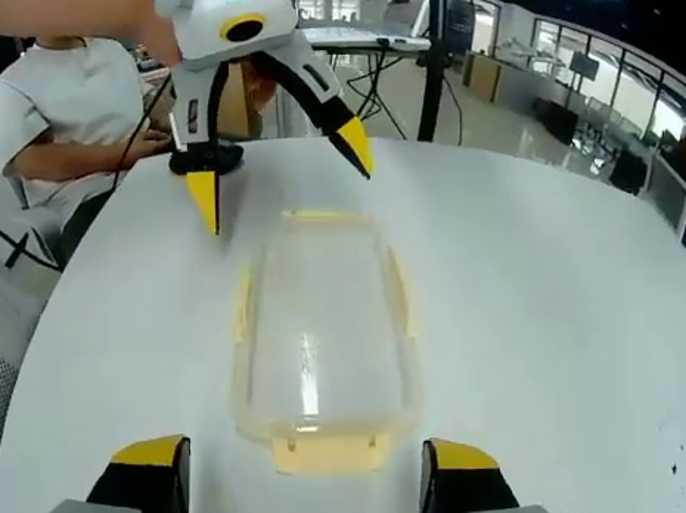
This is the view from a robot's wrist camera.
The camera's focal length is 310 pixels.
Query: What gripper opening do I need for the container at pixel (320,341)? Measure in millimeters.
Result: 115 mm
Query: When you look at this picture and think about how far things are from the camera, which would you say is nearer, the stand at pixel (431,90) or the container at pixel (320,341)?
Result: the container
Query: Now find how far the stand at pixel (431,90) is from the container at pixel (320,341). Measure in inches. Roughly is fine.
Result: 23 in
